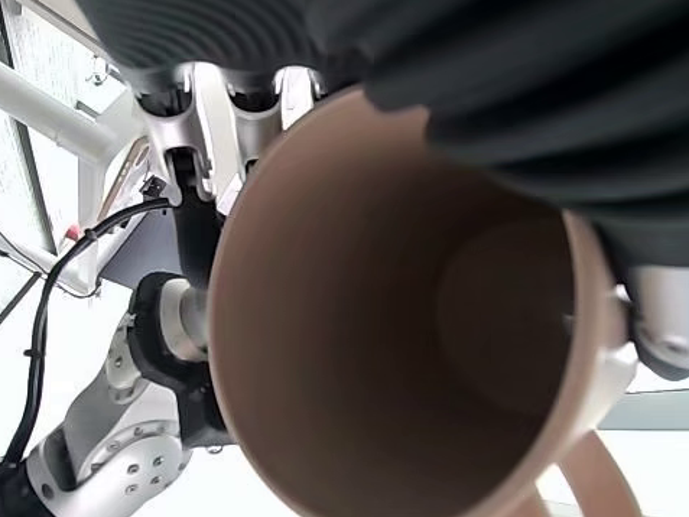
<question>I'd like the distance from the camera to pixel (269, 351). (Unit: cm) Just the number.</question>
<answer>11.2</answer>
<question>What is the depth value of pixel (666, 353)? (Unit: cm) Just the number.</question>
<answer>7.8</answer>
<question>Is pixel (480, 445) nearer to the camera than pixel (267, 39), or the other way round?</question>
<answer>pixel (267, 39)</answer>
